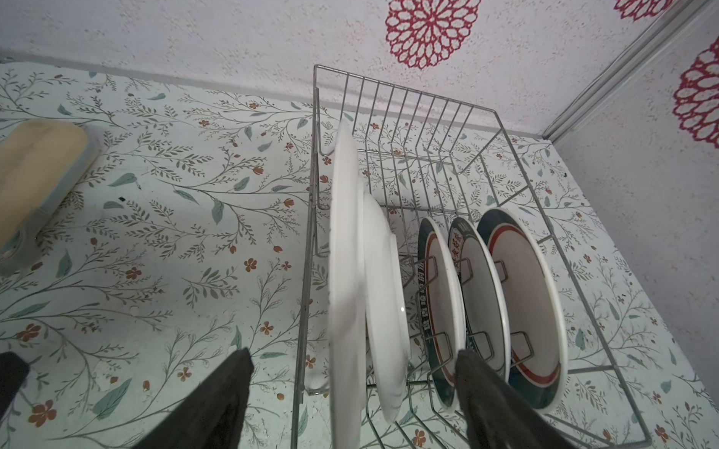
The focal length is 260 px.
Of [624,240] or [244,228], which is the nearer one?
[244,228]

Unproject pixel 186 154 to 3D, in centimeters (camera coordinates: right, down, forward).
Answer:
(-26.6, -10.1, 38.6)

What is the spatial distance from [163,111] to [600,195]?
0.936 metres

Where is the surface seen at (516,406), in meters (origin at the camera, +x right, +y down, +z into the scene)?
(0.040, 0.044, 0.067)

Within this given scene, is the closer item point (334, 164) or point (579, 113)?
point (334, 164)

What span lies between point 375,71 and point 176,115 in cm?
38.0

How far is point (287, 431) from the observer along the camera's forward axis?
0.871ft

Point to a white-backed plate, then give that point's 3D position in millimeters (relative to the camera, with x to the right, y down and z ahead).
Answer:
(381,291), at (15, 44, 181)

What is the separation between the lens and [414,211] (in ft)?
1.467

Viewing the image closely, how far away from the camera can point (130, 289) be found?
0.287 metres

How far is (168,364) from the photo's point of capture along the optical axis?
266mm

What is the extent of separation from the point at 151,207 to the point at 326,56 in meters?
0.390

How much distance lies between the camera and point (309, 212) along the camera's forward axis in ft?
1.265

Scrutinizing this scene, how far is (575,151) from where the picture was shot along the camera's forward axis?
674 millimetres

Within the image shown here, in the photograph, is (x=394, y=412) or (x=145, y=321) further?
(x=145, y=321)

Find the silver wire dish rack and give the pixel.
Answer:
[405,89]

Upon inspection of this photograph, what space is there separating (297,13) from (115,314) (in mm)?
483

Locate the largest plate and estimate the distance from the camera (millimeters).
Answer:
(344, 272), 131 millimeters

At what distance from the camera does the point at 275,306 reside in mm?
319

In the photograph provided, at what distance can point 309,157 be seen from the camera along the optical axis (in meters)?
0.448
